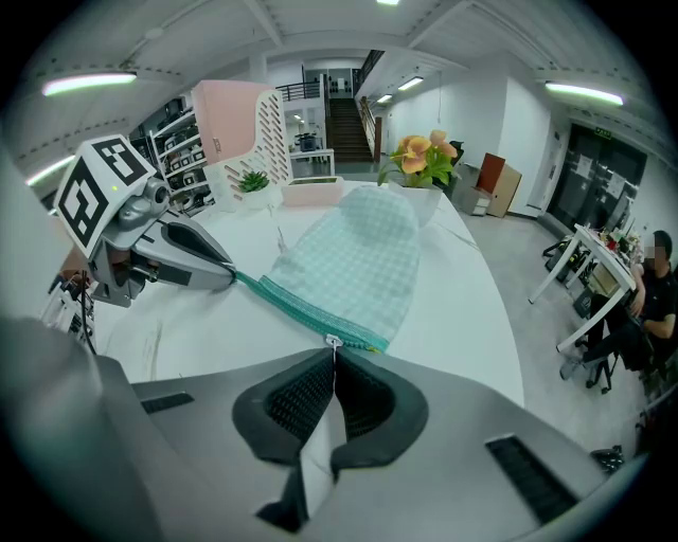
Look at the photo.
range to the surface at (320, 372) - 3.3 in.
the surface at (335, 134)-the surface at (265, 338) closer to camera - The surface at (265, 338).
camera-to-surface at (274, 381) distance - 2.4 in.
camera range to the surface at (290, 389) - 2.4 in.
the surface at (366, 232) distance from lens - 6.8 in.
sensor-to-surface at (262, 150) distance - 14.0 in.
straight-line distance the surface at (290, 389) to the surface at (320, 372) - 1.0 in.
